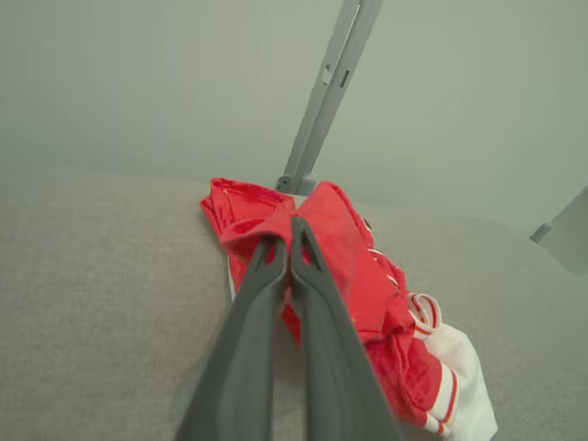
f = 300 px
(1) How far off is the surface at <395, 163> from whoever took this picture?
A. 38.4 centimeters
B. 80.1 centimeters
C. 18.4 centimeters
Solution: B.
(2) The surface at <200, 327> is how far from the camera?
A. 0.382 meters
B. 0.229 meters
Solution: B.
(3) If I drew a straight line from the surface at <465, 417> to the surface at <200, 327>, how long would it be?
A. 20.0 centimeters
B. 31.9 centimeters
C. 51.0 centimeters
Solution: A.
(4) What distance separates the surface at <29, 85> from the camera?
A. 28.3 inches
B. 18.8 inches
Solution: B.
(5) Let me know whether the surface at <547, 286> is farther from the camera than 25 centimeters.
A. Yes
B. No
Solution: A.
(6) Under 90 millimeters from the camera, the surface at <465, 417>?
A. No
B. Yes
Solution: A.
